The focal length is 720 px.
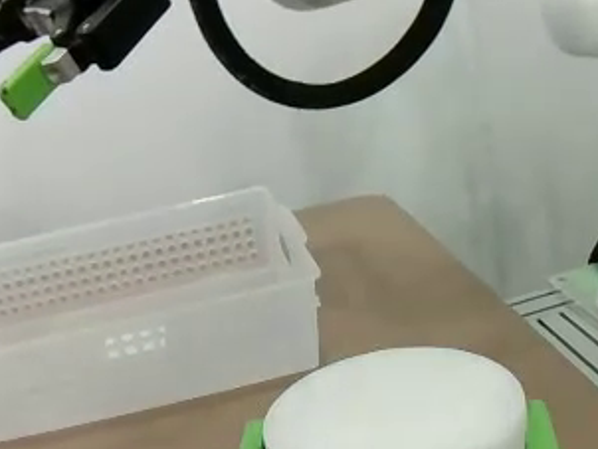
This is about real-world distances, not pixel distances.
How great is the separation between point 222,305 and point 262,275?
18.8 cm

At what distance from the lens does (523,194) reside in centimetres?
148.7

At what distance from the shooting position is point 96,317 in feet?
1.980

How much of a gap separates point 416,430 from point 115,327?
33.7 centimetres

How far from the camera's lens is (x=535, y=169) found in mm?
1469

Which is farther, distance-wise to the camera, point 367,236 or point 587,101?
point 587,101

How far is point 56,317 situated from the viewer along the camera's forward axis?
2.023ft

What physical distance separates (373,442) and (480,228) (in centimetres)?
143.3

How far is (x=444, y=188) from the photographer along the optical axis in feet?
4.803

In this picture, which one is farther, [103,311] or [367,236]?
[367,236]

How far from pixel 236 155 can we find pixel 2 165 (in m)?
0.436

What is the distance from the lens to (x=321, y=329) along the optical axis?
533 mm

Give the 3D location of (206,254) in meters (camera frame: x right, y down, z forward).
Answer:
(-0.083, 0.026, 0.642)

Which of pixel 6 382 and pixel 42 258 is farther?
pixel 42 258

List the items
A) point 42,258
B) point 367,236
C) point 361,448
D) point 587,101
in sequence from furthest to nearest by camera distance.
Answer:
1. point 587,101
2. point 367,236
3. point 42,258
4. point 361,448

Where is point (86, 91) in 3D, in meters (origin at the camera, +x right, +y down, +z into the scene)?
(-0.383, -0.237, 1.236)

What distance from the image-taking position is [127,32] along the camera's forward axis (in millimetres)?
361

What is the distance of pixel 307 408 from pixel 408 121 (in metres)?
1.296

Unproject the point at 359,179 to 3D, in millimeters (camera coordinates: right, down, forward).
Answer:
(118, -90, 1403)

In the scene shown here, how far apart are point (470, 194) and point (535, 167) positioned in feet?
0.508

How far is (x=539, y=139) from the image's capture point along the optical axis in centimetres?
144.8

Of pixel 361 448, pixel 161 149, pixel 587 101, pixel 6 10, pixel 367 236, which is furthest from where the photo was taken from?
pixel 587 101

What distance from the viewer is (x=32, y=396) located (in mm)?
440
